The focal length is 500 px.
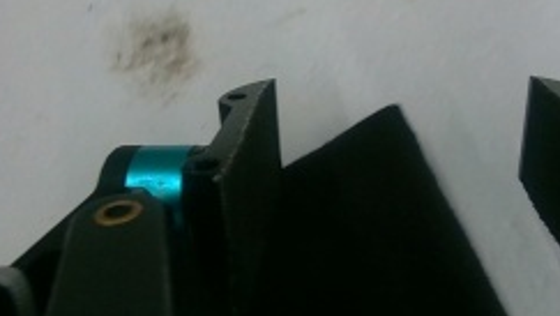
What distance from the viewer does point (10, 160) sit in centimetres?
16.1

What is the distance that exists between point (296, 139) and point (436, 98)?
0.136 feet

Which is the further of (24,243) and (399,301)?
(24,243)

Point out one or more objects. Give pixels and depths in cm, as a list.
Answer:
- cloth (383, 238): 10.7 cm

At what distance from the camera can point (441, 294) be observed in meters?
0.116

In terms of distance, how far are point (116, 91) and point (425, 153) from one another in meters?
0.096

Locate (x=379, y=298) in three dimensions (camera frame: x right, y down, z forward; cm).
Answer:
(2.0, 2.8, 10.1)

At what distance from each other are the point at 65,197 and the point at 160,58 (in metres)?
0.049

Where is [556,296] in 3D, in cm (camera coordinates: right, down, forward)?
(6.5, 3.3, 11.2)

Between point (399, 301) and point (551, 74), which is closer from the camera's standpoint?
point (399, 301)

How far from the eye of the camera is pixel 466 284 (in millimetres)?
116

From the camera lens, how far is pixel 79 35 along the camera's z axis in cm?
17.5

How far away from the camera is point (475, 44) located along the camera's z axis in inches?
5.53

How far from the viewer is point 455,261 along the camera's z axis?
0.389 ft

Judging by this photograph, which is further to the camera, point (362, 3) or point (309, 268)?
point (362, 3)

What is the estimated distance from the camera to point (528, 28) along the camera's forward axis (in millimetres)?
138

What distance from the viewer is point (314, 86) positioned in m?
0.147

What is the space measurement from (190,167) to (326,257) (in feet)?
0.136
